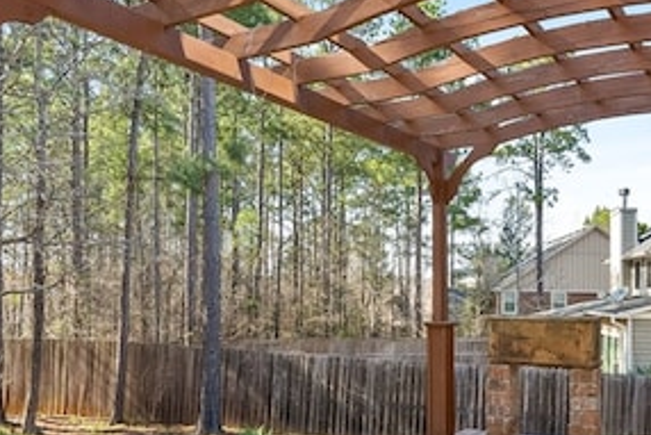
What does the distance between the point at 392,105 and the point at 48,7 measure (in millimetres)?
2577

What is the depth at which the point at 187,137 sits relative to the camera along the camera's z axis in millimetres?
14624

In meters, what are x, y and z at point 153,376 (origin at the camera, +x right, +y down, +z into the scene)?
(-2.70, 2.57, 12.45)

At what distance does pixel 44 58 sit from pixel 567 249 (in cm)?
1995

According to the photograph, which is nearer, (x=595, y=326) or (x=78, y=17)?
(x=78, y=17)

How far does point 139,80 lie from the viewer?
11758 mm

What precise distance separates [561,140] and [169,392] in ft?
35.5

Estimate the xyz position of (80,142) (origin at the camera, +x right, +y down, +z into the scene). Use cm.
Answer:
(-395, -117, 1346)

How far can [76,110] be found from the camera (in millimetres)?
11770

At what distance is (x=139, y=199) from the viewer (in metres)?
17.0

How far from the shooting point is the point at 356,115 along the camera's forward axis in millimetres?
5447

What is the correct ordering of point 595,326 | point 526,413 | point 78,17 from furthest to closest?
point 526,413 > point 595,326 > point 78,17

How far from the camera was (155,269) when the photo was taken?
646 inches

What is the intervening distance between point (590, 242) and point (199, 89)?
758 inches

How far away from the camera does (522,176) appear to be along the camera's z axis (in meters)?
18.6

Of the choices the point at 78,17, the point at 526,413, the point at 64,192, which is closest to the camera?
the point at 78,17

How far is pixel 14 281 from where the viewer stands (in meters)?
13.9

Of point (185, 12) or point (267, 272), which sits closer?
point (185, 12)

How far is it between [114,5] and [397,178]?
50.9ft

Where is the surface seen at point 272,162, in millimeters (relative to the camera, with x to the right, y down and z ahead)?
(-1285, -1326, 20176)

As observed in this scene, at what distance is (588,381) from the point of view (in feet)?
18.9

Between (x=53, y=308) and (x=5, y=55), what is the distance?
24.9ft
